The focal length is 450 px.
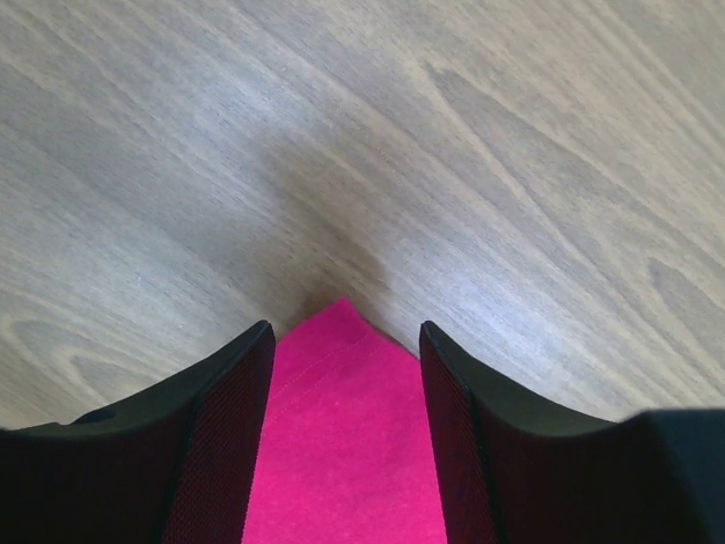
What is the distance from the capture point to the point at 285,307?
17.5 cm

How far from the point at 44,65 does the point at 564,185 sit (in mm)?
189

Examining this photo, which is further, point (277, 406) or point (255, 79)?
point (277, 406)

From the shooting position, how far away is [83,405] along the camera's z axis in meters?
0.175

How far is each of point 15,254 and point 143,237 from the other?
0.045 m

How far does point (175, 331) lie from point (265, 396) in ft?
0.196

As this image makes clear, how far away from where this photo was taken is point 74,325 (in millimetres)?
168

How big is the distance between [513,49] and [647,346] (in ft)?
0.450

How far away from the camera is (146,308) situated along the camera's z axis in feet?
0.556

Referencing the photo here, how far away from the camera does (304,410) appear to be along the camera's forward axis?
0.185m

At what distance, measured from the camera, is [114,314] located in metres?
0.169

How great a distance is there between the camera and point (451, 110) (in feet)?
0.542

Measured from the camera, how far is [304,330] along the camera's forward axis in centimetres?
17.7

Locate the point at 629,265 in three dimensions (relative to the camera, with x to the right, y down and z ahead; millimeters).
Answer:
(111, -3, 186)

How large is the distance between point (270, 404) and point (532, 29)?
6.81 inches

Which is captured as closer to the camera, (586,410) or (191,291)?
(191,291)

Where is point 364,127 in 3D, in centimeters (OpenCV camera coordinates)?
(0.1, -5.2, 16.3)

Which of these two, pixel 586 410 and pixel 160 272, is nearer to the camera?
pixel 160 272

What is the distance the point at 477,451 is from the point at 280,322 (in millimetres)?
116

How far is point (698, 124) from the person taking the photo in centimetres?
17.6

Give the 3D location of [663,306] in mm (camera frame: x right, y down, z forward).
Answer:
(129, 15, 192)
